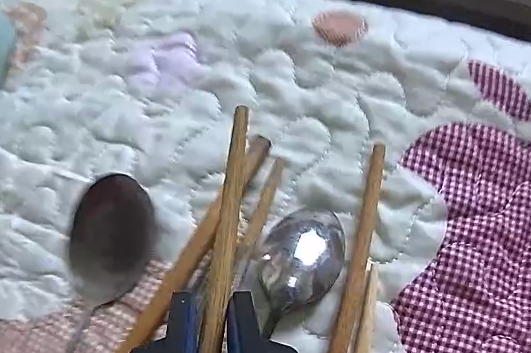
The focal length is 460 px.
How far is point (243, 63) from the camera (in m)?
0.205
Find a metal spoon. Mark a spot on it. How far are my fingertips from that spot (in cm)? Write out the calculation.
Where the fingertips would meet: pixel (204, 317), depth ≈ 12.9 cm
Metal spoon: pixel (302, 254), depth ≈ 16.5 cm
Ahead = object depth − fingertip depth = 16.5 − 12.9 = 3.6 cm
Right of the fingertips ≈ 3.6 cm
Down from the fingertips ≈ -1.3 cm
Straight-line distance = √(ahead² + right² + down²) = √(3.6² + 3.6² + (-1.3)²) = 5.3 cm
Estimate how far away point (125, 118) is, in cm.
20.8
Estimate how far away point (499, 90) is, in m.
0.163
